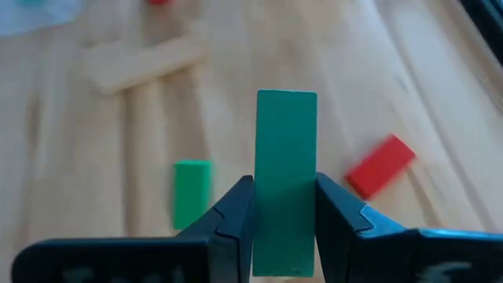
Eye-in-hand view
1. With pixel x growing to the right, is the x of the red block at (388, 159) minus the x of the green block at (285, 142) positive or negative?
positive
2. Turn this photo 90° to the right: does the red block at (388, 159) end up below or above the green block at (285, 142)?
below
